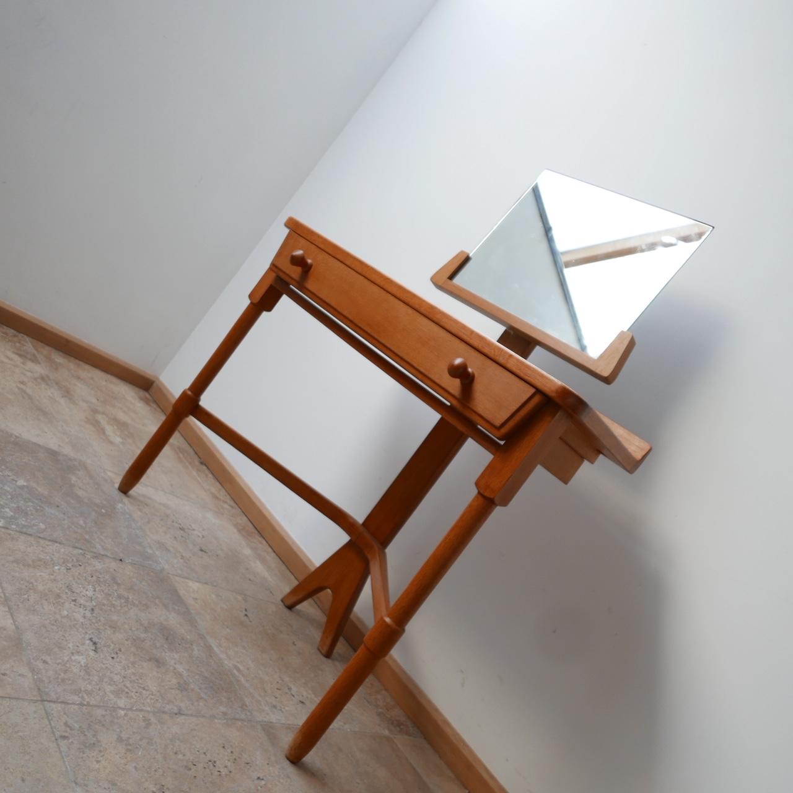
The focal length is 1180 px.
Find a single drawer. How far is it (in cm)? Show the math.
Pixel: (407, 334)
Edges: (282, 246), (521, 417)
Apparent span = √((521 - 282)² + (417 - 246)²) = 294 px
Actual span ≈ 51.7 cm
Distance from the camera = focal length · actual span / apparent span = 1180 · 51.7 / 294 = 207.5 cm
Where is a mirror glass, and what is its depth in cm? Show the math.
Pixel: (580, 258)
Edges: (455, 275), (711, 230)
Apparent span = √((711 - 455)² + (275 - 230)²) = 260 px
Actual span ≈ 51.5 cm
Distance from the camera = focal length · actual span / apparent span = 1180 · 51.5 / 260 = 233.7 cm
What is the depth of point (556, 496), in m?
2.40
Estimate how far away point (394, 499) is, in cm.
242.1
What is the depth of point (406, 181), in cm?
305.9
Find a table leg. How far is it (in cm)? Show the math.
Pixel: (435, 569)
Edges: (289, 759), (556, 407)
Apparent span = √((556 - 289)² + (759 - 407)²) = 442 px
Actual span ≈ 72.8 cm
Distance from the camera = focal length · actual span / apparent span = 1180 · 72.8 / 442 = 194.4 cm
